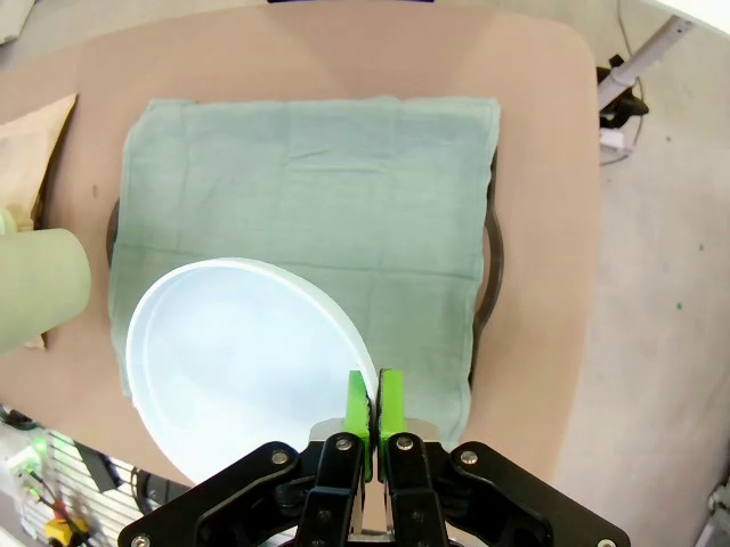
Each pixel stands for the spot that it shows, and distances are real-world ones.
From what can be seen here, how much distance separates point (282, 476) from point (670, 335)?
1.561 m

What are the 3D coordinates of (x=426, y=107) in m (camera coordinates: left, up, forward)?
(-0.053, 0.166, 0.367)

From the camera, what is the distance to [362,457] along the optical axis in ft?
0.326

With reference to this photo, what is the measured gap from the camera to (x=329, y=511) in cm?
7.9

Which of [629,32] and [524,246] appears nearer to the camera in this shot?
[524,246]

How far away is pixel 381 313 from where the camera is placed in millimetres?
396

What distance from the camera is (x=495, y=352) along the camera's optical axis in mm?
392

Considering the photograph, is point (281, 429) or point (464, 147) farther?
point (464, 147)

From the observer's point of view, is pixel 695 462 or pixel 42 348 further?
pixel 695 462

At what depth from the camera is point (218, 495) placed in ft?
0.272

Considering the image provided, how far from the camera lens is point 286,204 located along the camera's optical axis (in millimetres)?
403

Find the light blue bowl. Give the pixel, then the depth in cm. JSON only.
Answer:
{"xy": [241, 365], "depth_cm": 15.9}

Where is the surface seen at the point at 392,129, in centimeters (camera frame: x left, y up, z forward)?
(-2.2, 14.7, 37.8)

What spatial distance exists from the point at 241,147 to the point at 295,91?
3.27 inches

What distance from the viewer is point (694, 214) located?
1.162m

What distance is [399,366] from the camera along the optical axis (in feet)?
1.302

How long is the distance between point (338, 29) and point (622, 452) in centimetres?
157.1

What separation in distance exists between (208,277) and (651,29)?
178.2 centimetres
